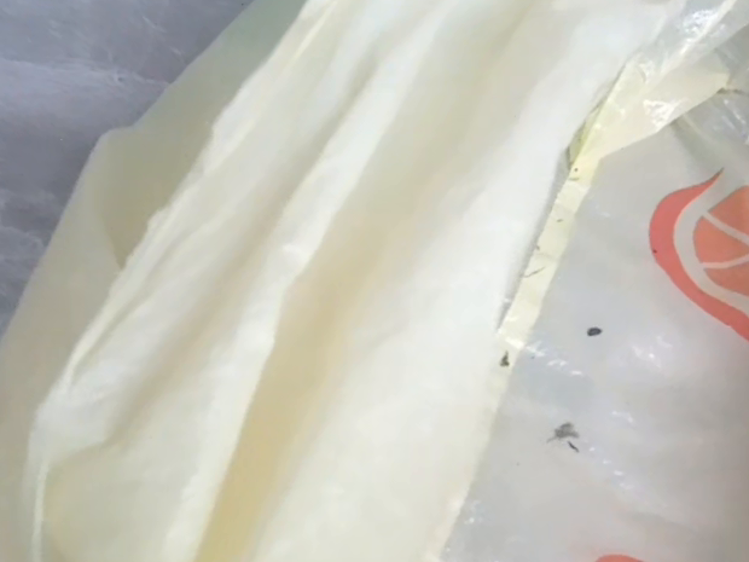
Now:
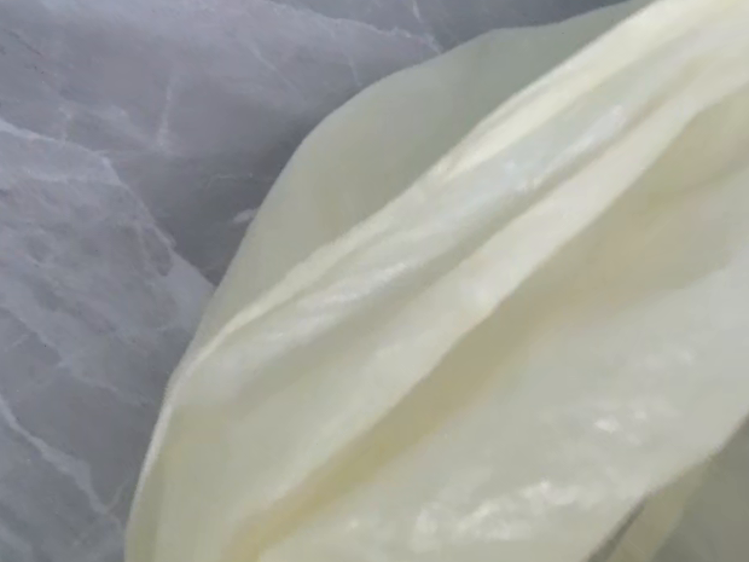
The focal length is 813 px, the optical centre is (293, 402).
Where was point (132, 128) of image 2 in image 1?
[59, 208]
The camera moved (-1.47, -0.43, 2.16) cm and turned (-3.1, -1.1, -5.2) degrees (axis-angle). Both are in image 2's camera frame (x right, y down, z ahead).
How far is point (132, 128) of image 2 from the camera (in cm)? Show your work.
In image 1: (59, 208)
Lens distortion: small, but non-square pixels can throw off triangulation
Estimated depth ≈ 19.0 cm
